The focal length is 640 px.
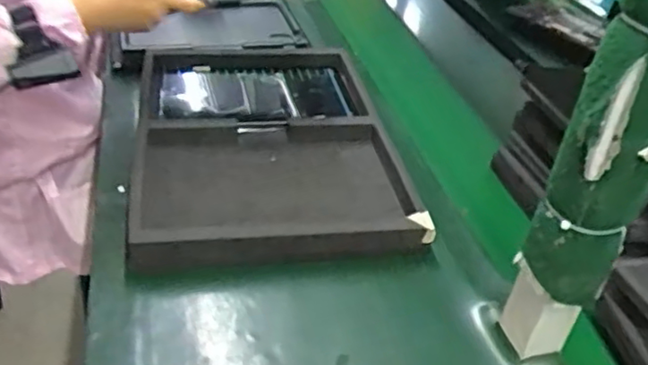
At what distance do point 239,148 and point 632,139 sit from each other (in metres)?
0.462

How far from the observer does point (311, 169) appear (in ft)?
2.436

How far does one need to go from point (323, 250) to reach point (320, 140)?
20.6 centimetres

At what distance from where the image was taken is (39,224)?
932 mm

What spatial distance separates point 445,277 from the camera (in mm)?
620

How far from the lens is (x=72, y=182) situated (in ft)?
3.072

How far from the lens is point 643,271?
572 mm

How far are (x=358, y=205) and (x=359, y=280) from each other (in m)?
0.101

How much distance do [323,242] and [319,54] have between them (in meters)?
0.411

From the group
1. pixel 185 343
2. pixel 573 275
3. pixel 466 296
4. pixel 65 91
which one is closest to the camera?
pixel 573 275

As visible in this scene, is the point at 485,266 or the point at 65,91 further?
the point at 65,91

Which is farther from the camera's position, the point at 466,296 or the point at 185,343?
the point at 466,296

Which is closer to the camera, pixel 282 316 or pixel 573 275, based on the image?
pixel 573 275

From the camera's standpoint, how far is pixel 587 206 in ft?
1.456

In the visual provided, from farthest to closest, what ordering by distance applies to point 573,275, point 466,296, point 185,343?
point 466,296
point 185,343
point 573,275

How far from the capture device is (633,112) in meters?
0.404

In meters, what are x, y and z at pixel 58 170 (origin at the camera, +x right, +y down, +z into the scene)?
(-0.377, -0.017, 0.908)

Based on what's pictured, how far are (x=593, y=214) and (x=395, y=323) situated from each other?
205mm

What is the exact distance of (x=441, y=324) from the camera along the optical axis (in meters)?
0.575

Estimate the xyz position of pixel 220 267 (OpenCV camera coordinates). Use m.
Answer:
(-0.097, 0.079, 0.599)

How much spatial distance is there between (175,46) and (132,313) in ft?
1.644

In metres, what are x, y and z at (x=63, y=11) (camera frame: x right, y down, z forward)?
(-0.267, -0.176, 0.655)

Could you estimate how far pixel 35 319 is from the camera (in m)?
1.344
